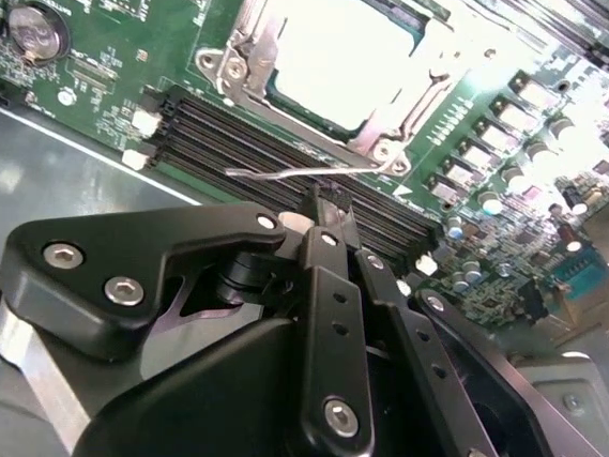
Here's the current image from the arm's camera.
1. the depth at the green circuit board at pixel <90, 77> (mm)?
182
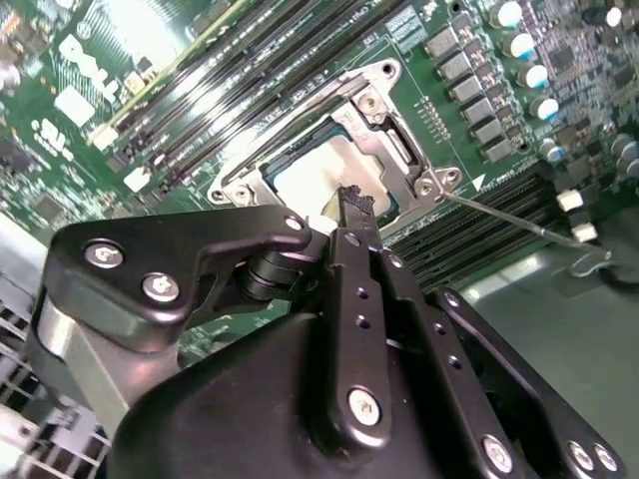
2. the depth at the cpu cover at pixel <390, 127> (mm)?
168
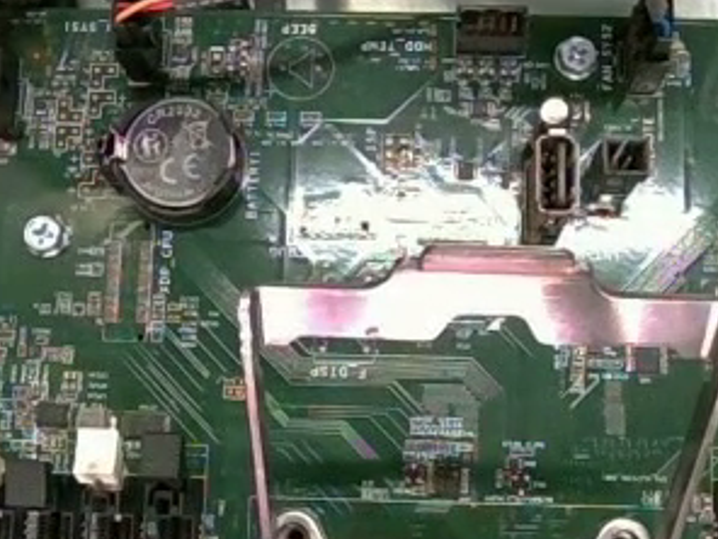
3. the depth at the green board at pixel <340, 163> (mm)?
177
